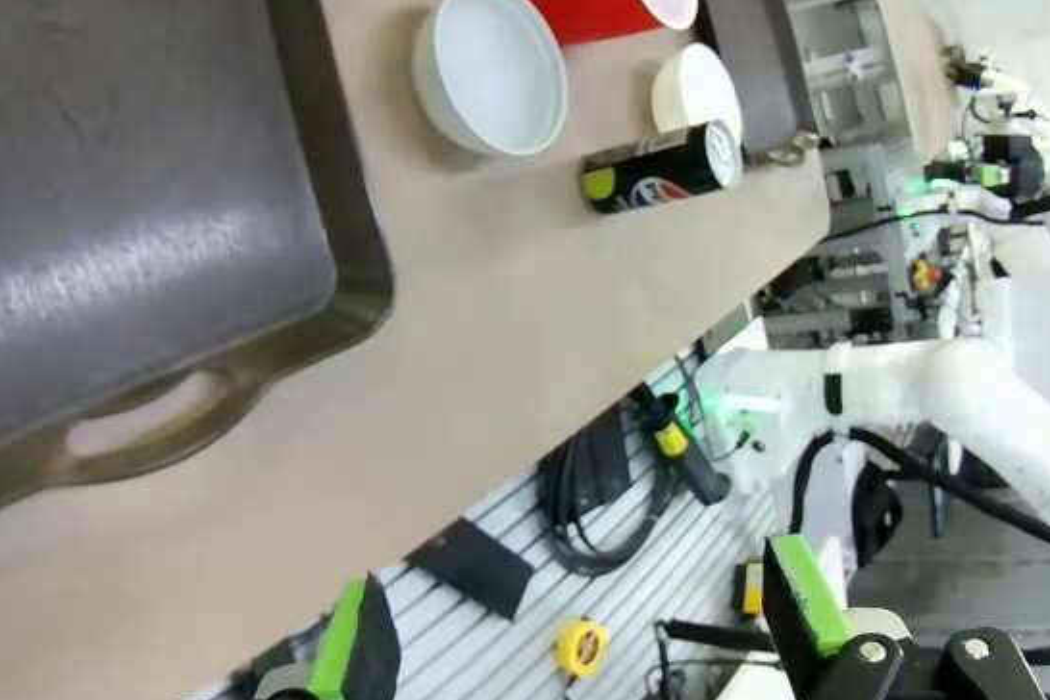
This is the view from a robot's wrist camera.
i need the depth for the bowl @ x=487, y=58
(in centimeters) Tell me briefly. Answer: The depth of the bowl @ x=487, y=58 is 43.5 centimeters.
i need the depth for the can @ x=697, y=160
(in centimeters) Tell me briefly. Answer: The depth of the can @ x=697, y=160 is 44.8 centimeters.
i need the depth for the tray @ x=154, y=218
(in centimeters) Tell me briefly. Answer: The depth of the tray @ x=154, y=218 is 28.7 centimeters.
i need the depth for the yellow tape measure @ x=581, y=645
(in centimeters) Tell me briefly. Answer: The depth of the yellow tape measure @ x=581, y=645 is 67.3 centimeters.
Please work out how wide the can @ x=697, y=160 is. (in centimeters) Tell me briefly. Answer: The can @ x=697, y=160 is roughly 4.4 centimeters across.
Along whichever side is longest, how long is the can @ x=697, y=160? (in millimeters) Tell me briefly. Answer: Taking its longest dimension, the can @ x=697, y=160 measures about 118 millimeters.
